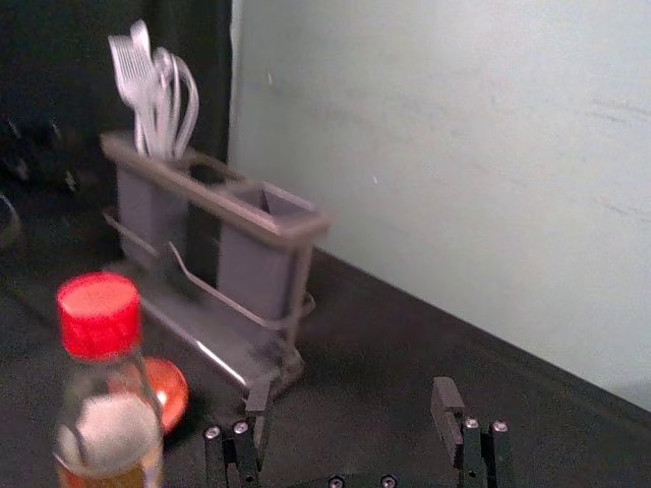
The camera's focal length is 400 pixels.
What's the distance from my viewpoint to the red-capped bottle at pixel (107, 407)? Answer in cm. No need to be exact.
17 cm.
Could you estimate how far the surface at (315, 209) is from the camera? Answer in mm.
316 mm.
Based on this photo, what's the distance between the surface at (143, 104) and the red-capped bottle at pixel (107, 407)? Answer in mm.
278 mm.
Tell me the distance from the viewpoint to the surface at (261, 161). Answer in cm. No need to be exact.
101 cm.
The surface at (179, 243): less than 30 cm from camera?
No.
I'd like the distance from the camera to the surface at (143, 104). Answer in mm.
355 mm.
